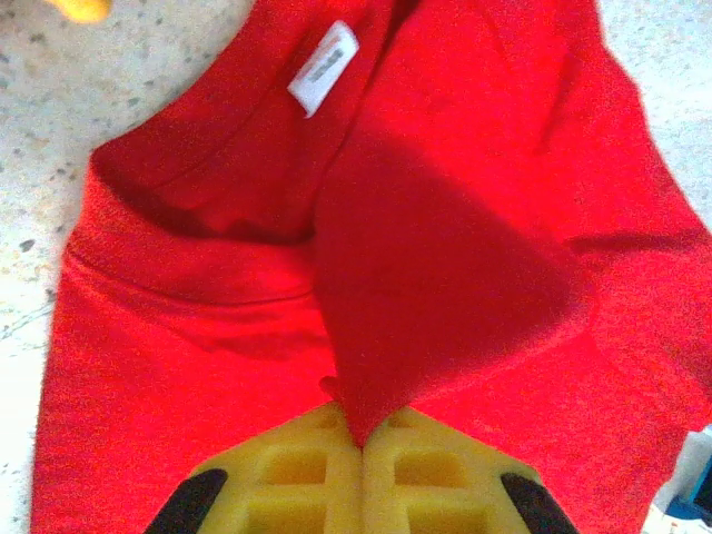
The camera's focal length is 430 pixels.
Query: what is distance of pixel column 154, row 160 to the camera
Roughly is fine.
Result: 122 mm
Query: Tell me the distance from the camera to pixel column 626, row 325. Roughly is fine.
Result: 298 mm
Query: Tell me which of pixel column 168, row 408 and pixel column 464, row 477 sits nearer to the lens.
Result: Pixel column 464, row 477
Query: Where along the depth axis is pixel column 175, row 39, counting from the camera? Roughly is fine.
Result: 122 mm
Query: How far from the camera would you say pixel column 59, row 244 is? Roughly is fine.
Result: 120 mm
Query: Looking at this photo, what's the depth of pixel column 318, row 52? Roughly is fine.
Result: 133 mm
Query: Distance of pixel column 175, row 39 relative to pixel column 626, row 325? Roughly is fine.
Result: 316 mm
